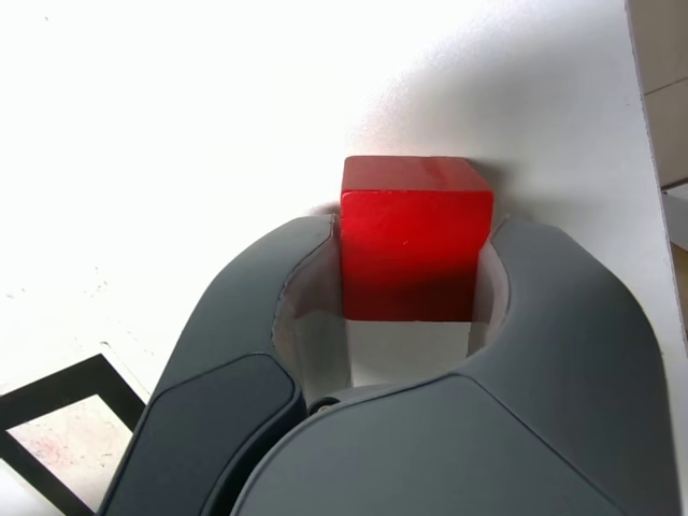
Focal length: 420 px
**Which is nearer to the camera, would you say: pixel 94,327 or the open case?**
I can't tell, because I don't see any open case.

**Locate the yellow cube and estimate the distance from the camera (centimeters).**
The camera can't see the yellow cube from here.

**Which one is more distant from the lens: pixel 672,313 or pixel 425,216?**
Pixel 672,313.

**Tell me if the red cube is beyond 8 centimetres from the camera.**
Yep.

